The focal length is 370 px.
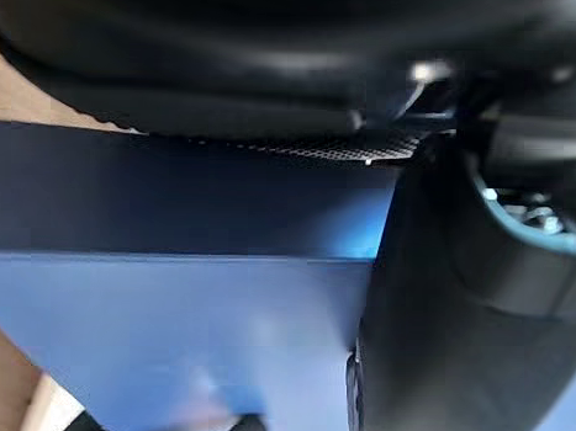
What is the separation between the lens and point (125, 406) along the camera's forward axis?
14.5cm

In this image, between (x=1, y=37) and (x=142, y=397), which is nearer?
(x=1, y=37)

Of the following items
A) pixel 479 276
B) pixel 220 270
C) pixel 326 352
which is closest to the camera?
pixel 479 276

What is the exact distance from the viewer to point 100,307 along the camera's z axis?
0.325ft

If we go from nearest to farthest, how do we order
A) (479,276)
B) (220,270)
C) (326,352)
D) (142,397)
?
(479,276), (220,270), (326,352), (142,397)

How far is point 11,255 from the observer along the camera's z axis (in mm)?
87

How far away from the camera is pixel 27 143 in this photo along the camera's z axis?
9.7cm

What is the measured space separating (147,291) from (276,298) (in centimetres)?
3.3

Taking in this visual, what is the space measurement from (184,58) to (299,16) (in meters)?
0.015

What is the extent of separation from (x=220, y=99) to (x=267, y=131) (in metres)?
0.010

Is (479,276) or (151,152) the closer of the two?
(479,276)

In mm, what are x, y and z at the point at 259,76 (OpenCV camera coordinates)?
(-4, -18, 51)

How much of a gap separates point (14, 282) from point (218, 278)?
0.169ft

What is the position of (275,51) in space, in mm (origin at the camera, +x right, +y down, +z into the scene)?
(-1, -20, 48)

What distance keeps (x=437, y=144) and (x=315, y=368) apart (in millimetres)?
94

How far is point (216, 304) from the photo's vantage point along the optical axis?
0.316 feet

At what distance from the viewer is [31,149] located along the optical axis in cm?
9.6

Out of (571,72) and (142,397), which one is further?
(142,397)

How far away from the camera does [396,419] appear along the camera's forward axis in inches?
2.31

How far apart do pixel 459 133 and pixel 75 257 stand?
0.083 metres

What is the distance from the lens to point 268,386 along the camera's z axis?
0.131 metres

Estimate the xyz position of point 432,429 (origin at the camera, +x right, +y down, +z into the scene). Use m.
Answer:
(0.024, 0.035, 0.056)

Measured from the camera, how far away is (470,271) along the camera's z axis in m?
0.043
